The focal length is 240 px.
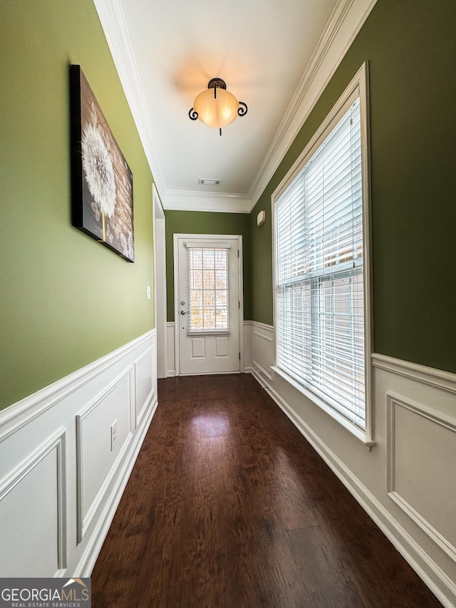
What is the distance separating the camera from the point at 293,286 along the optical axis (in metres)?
2.25

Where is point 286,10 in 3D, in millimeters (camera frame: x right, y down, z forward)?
(322, -1607, 1337)

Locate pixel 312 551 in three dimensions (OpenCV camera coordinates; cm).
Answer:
(36, 105, 103)

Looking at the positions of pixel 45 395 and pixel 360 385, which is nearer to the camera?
pixel 45 395

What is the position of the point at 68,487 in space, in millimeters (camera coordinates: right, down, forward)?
(-553, 636, 845)

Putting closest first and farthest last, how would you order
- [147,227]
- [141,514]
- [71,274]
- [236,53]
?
[71,274] < [141,514] < [236,53] < [147,227]

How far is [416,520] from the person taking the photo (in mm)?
957

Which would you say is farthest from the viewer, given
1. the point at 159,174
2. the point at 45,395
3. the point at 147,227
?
the point at 159,174

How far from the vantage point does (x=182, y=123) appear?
2180 millimetres

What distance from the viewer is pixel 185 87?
1.81 m

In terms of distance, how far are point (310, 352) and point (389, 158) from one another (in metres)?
1.33

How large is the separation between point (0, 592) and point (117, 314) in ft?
3.45

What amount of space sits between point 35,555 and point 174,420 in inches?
62.6

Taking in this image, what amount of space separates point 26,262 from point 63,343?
0.99ft

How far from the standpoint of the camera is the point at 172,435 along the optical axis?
1.98 metres

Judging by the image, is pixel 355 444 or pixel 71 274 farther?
pixel 355 444

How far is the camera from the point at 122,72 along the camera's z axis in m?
1.51

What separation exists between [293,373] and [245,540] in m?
1.34

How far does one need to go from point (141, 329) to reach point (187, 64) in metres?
1.90

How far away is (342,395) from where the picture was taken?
1500 millimetres

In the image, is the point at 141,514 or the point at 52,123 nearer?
the point at 52,123

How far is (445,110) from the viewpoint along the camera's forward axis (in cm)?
86

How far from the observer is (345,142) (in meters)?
1.45
